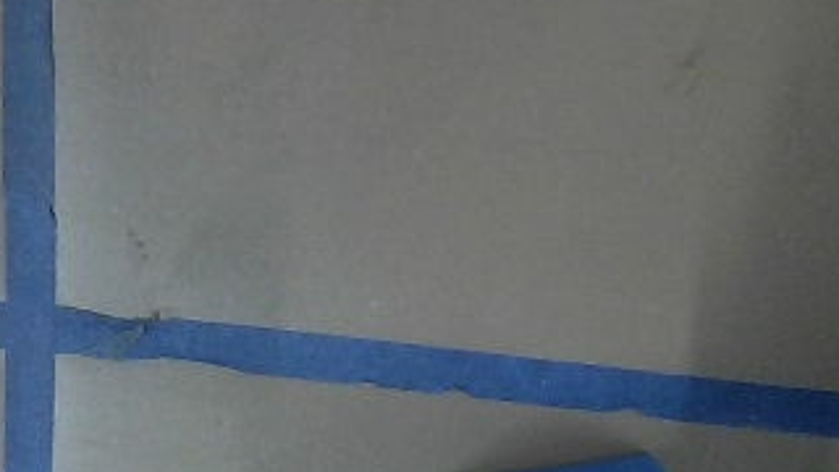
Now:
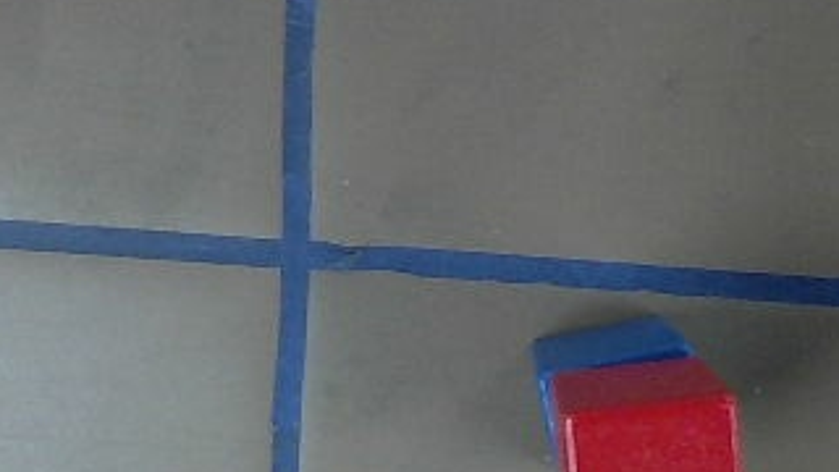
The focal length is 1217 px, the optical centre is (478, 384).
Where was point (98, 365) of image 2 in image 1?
out of view
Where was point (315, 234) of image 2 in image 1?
[66, 296]
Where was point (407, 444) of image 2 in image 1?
out of view
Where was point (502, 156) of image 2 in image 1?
[388, 174]
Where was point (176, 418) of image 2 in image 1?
out of view
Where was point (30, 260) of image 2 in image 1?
out of view
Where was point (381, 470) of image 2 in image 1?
out of view
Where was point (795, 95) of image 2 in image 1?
out of view
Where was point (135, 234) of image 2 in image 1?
out of view
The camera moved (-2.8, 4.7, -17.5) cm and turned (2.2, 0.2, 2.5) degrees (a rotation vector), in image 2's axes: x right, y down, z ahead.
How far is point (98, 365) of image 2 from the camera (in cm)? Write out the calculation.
In image 1: out of view, so can't triangulate
Depth by eye: about 42.7 cm
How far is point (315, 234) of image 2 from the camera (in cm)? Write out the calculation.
In image 1: (66, 296)
Lens distortion: small
With the camera's turn undone = (66, 296) rotated by (-2.2, -0.2, -2.5) degrees = (60, 361)
Disparity in x = 60 - 315 = -255 px
Pixels from centre = 60 - 478 = -418 px
Depth = (focal length * move right - pixels from centre * move ahead) / disparity = (1217 * (-2.8) - (-418) * (-17.5)) / (-255) = (-3407.6 - 7315) / (-255) = -10722.6 / (-255) = 42.0 cm
